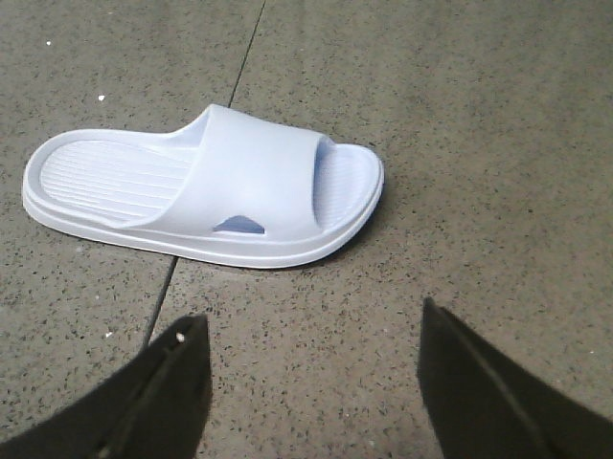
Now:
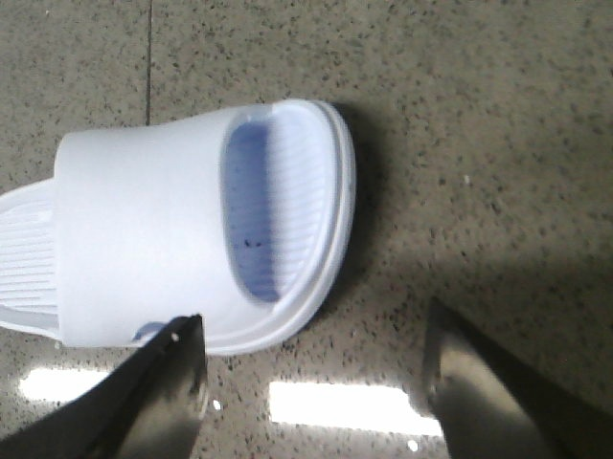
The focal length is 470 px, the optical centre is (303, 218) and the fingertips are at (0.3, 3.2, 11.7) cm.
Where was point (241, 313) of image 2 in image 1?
[304, 226]
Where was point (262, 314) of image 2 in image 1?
[317, 231]
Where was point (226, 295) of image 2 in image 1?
[301, 212]
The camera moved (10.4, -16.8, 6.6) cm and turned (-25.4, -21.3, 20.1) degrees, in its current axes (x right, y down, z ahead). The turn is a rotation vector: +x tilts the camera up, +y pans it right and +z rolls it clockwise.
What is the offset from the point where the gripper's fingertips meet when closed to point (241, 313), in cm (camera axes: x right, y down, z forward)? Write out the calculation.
Match in image 1: (304, 226)
Lens distortion: small
Without the rotation = (304, 226) rotated by (25.4, 21.3, -20.1) degrees = (458, -38)
Parallax in y = -38 - 313 = -351 px
Pixels from centre = -38 - 218 = -256 px
Depth = (focal length * move down - pixels from centre * move ahead) / parallax = (470 * (-16.8) - (-256) * 6.6) / (-351) = (-7896 - (-1689.6)) / (-351) = -6206.4 / (-351) = 17.7 cm
Right of the camera = (x - centre x) * depth / focal length = (241 - 303) * 17.7 / 470 = -2.3 cm
Down from the camera = (y - centre y) * depth / focal length = (313 - 218) * 17.7 / 470 = 3.6 cm
From the fingertips = (right, down, depth) - fingertips = (-2.3, 3.6, 17.7) - (0.3, 3.2, 11.7) = (-2.6, 0.4, 6.0) cm
Is that point where the fingertips would close? no
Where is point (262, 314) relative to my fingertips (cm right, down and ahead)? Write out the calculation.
Match in image 1: (317, 231)
Lens distortion: small
Without the rotation = (317, 231) rotated by (25.4, 21.3, -20.1) degrees = (475, -39)
Parallax in y = -39 - 314 = -353 px
Pixels from centre = -39 - 218 = -257 px
Depth = (focal length * move down - pixels from centre * move ahead) / parallax = (470 * (-16.8) - (-257) * 6.6) / (-353) = (-7896 - (-1696.2)) / (-353) = -6199.8 / (-353) = 17.6 cm
Right of the camera = (x - centre x) * depth / focal length = (262 - 303) * 17.6 / 470 = -1.5 cm
Down from the camera = (y - centre y) * depth / focal length = (314 - 218) * 17.6 / 470 = 3.6 cm
From the fingertips = (right, down, depth) - fingertips = (-1.5, 3.6, 17.6) - (0.3, 3.2, 11.7) = (-1.8, 0.4, 5.9) cm
Is that point where the fingertips would close? no
